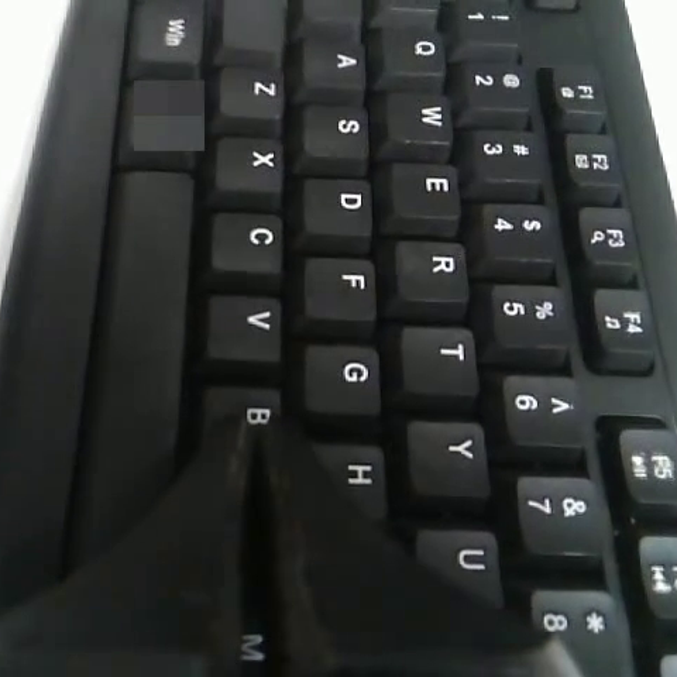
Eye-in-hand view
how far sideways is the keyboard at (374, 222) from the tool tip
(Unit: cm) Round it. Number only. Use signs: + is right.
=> +3
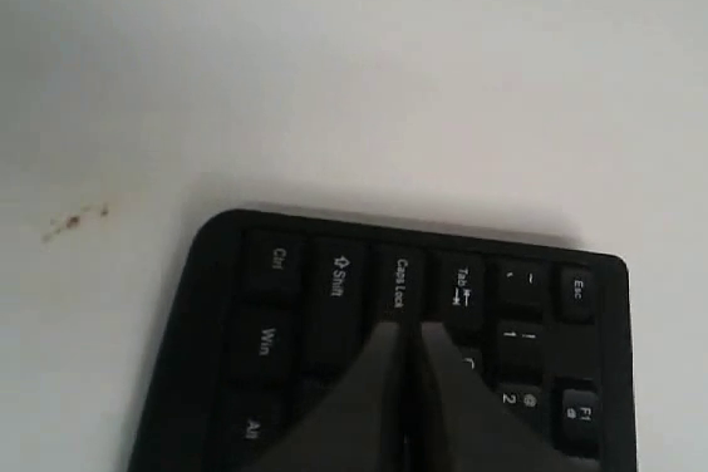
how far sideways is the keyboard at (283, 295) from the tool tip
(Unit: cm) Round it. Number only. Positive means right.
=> -4
